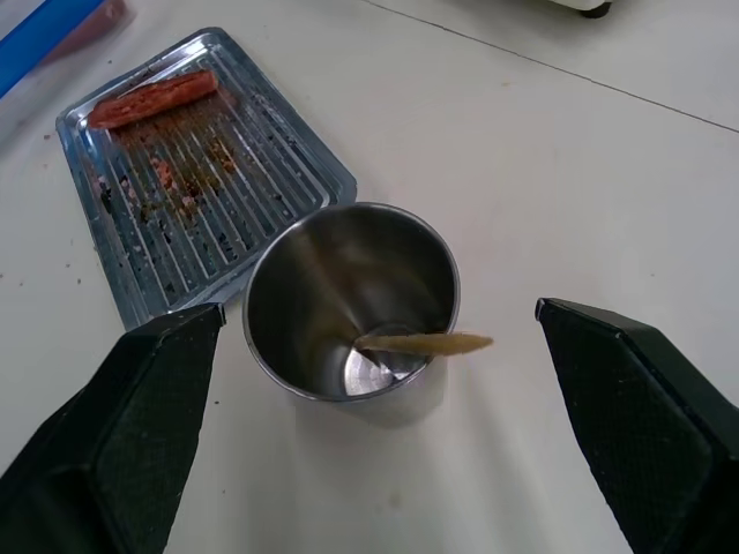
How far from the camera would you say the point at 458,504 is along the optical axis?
186 mm

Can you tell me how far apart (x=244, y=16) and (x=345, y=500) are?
383 millimetres

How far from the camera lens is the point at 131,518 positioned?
0.200 ft

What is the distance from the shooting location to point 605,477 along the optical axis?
7.6 centimetres

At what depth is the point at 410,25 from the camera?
0.335 m

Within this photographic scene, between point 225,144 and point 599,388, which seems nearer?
point 599,388

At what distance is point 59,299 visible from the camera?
280 millimetres

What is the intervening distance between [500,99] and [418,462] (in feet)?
0.715

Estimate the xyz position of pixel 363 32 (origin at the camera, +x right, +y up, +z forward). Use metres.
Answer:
(0.000, 0.184, 0.344)

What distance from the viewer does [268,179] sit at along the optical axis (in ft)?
0.926

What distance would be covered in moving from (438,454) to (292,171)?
0.592 ft

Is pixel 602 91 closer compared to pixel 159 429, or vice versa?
pixel 159 429

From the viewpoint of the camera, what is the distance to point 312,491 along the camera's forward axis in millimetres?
201

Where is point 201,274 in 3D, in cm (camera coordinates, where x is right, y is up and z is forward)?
(-9.2, 0.1, 25.8)

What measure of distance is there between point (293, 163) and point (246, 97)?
83 millimetres

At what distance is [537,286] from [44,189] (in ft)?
1.124

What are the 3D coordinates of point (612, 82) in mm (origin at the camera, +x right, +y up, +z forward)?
(149, 116, 269)

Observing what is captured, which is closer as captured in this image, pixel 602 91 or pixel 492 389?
pixel 492 389

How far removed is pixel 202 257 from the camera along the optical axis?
26.4cm

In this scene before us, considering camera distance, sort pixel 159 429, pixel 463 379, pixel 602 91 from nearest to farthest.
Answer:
pixel 159 429 < pixel 463 379 < pixel 602 91

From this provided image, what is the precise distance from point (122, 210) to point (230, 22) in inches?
7.88

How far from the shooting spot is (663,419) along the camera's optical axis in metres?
0.062

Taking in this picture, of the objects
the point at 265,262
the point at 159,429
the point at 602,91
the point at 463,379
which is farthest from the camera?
the point at 602,91
